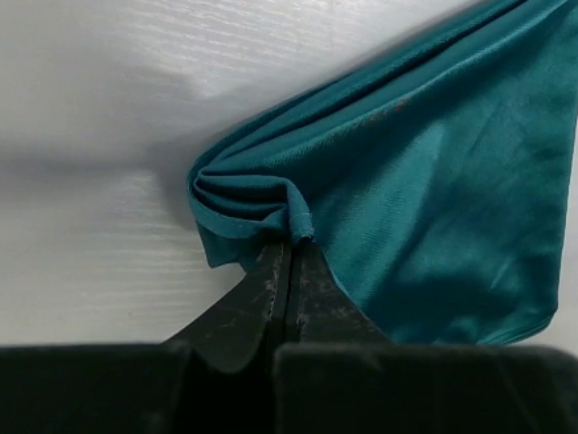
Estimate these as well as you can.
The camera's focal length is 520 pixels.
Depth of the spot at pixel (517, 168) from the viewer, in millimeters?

The depth is 251 mm.

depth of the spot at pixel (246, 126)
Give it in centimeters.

Depth: 17.4 cm.

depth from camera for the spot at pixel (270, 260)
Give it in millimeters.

It's about 124 mm away.

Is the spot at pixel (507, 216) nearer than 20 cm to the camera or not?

No.

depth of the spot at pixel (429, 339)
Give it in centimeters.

29.4 cm, roughly.

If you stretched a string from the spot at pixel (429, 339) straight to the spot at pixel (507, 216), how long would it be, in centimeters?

8.2 cm

